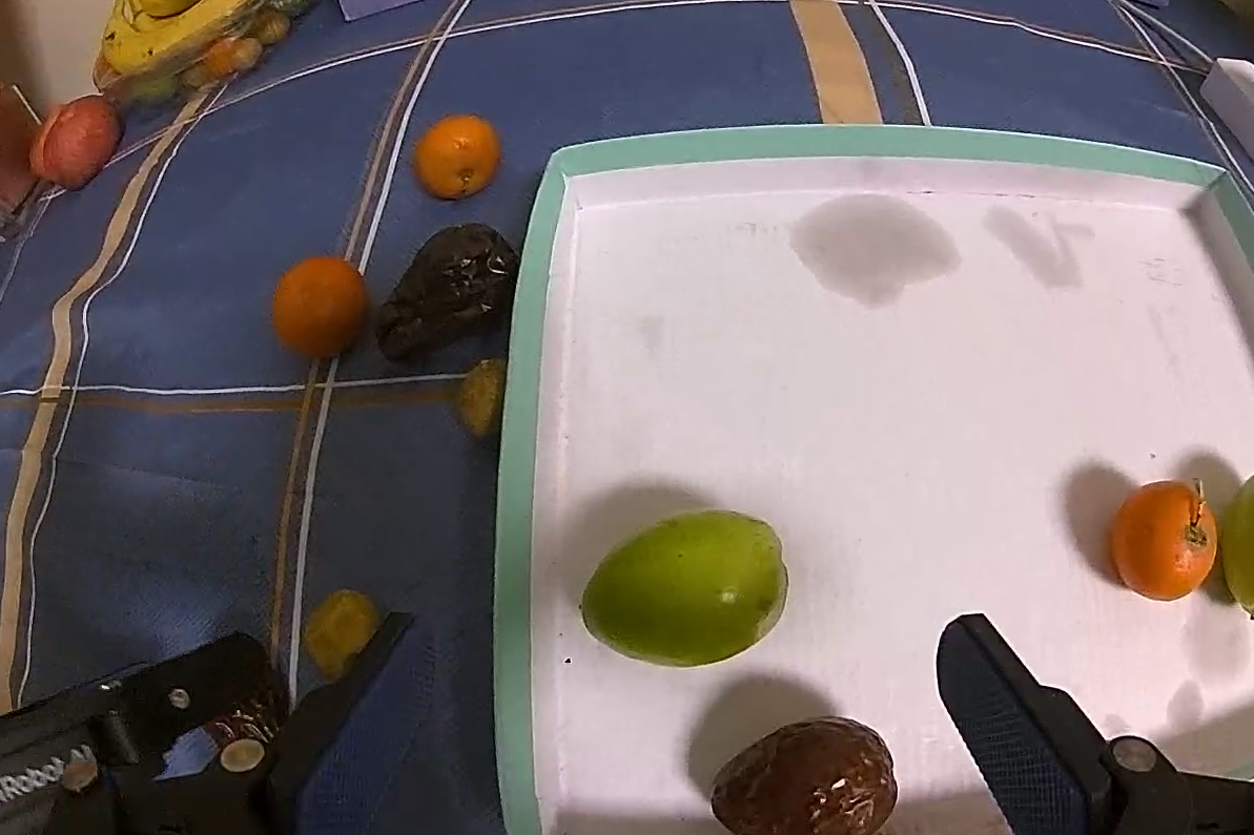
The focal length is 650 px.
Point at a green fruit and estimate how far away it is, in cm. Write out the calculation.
Pixel: (699, 584)
Edge pixels: (582, 614), (785, 569)
Span in pixels = √((785 - 582)² + (614 - 569)²) = 208 px
Actual span ≈ 5.0 cm
Distance from the camera = focal length · actual span / span in pixels = 650 · 5.0 / 208 = 15.6 cm
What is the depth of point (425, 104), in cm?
26.9
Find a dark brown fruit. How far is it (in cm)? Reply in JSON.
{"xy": [810, 788], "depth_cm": 13.0}
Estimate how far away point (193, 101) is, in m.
0.327
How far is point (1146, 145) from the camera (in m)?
0.230
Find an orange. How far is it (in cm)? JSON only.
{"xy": [1160, 527], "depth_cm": 14.2}
